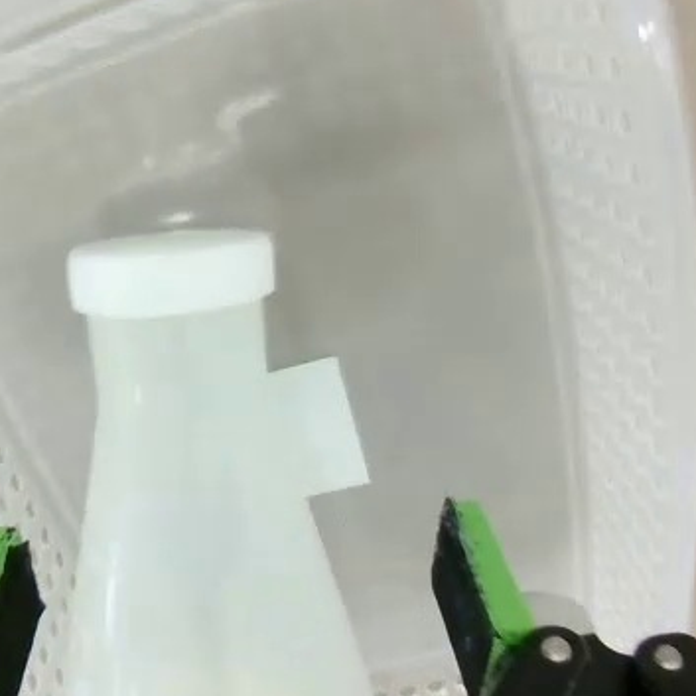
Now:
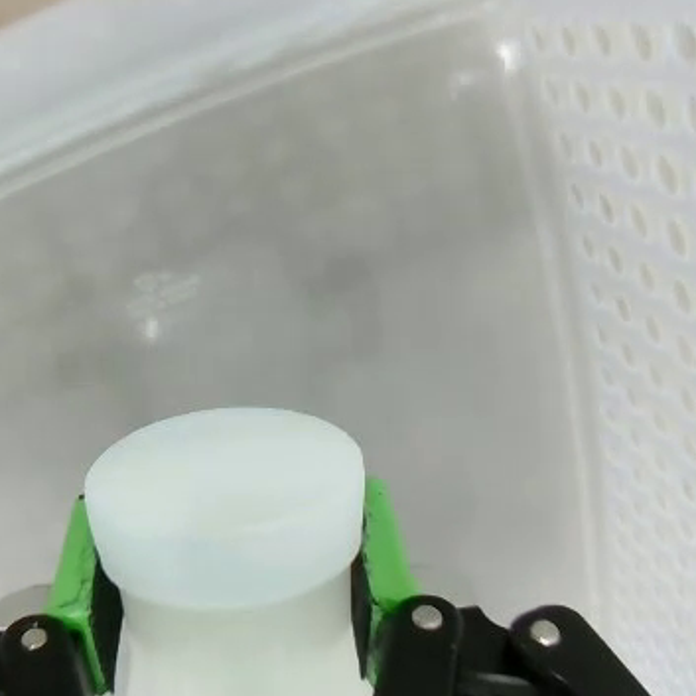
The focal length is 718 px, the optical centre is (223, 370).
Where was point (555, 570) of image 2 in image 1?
[538, 459]
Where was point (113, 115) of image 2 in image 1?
[172, 20]
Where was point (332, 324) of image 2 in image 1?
[339, 199]
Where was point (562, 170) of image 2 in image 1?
[535, 83]
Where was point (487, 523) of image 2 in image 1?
[474, 400]
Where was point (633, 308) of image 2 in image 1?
[587, 192]
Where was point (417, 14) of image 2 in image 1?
out of view
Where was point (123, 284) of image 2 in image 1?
[171, 155]
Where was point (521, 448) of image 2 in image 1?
[504, 330]
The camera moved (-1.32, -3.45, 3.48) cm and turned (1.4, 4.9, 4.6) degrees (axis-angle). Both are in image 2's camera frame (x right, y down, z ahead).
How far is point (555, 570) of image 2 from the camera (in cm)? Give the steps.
Match in image 1: (538, 459)
Lens distortion: too large to triangulate
Estimated depth ≈ 20.4 cm
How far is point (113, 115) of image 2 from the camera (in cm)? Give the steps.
Match in image 1: (172, 20)
Lens distortion: too large to triangulate
Estimated depth ≈ 14.3 cm
